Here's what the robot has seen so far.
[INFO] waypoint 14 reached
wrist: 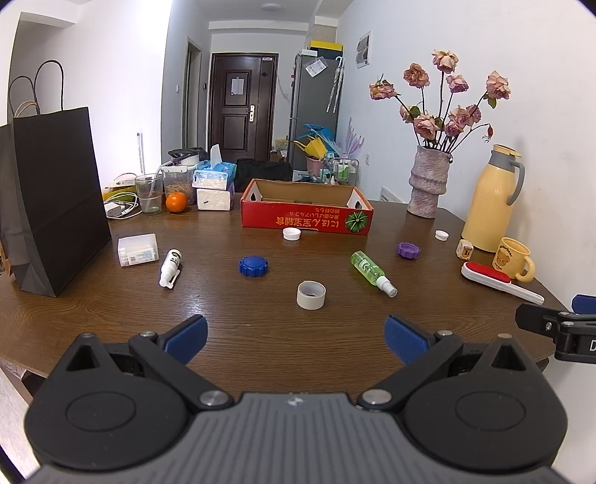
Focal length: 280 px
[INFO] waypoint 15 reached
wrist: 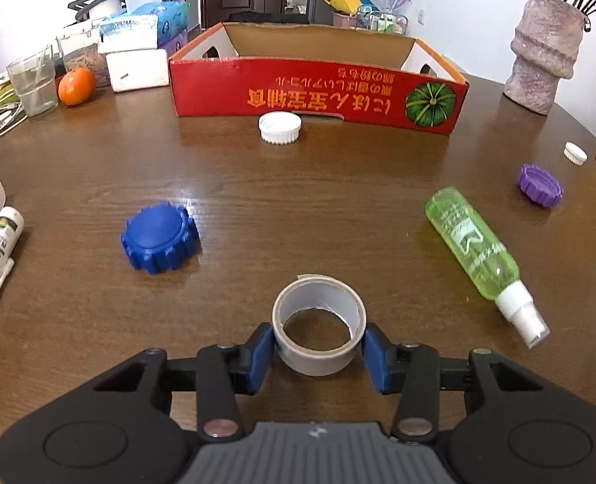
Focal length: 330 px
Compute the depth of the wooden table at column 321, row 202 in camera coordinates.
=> 25.5 cm.
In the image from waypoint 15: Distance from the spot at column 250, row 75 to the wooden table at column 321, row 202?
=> 16.6 cm.
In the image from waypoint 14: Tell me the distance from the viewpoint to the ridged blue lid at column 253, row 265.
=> 50.2 cm.
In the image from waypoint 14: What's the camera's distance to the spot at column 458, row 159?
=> 103.1 cm.
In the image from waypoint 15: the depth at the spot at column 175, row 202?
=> 25.0 cm.
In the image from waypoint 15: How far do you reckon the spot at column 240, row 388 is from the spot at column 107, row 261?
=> 16.3 cm.
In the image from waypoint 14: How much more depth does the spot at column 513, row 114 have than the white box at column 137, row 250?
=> 17.7 cm.
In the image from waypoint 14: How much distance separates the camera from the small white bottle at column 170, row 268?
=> 45.5 cm.
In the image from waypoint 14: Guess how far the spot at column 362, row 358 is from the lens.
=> 34.7 cm.
